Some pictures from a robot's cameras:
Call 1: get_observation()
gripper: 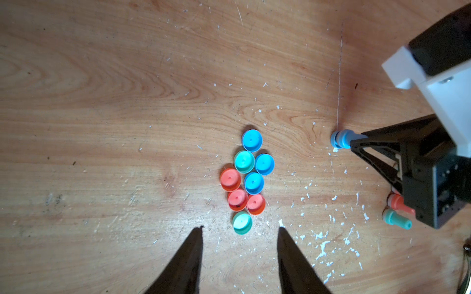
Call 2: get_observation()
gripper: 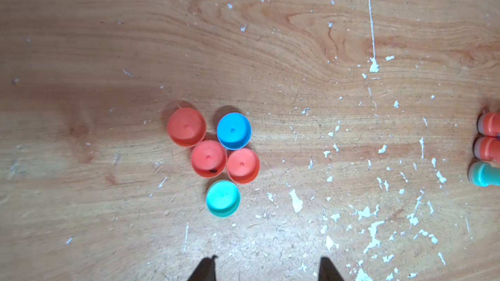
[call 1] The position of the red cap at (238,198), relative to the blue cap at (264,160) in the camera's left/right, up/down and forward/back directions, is 3 cm left, 4 cm down and 1 cm back.
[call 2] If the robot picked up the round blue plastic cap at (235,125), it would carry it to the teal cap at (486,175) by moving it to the right in the frame.
